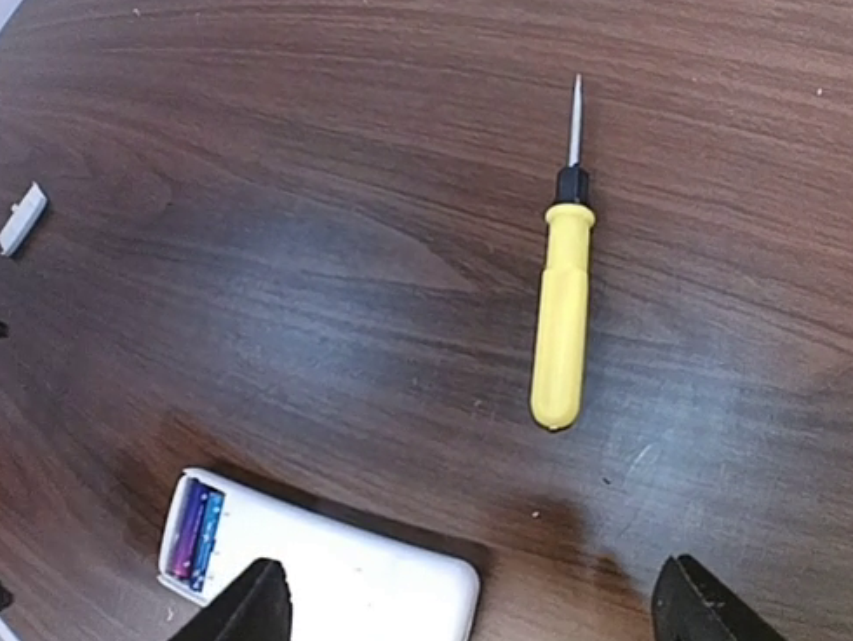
Q1. In the camera on the hand, the white remote control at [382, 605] is how much up or down from the gripper center line? Answer in a sentence.
A1. To line the gripper up with the white remote control in its own frame, it must move 0.088 meters down.

Q2. Is the yellow handle positioned less than 0.3 meters from the arm's fingertips?
A2. yes

Q3. Right or left: which way to slide the gripper toward the white remote control? Answer in a sentence.
A3. To reach the white remote control, the hand has to go left.

